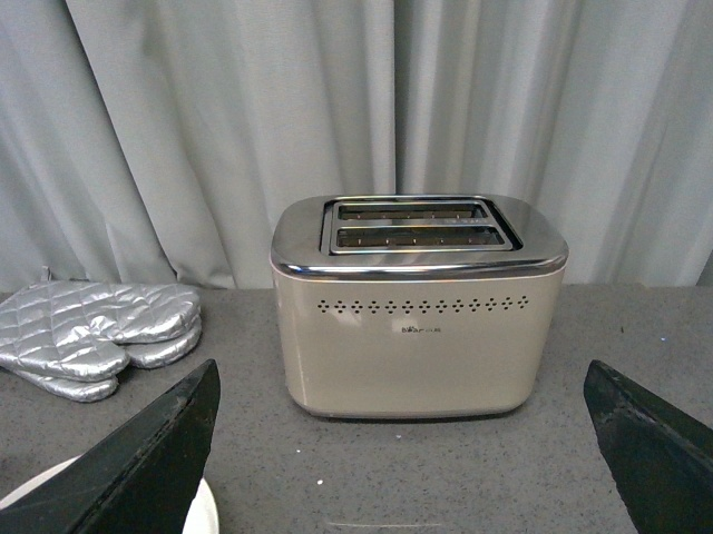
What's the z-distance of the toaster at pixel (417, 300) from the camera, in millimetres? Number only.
347
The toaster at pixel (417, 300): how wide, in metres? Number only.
0.232
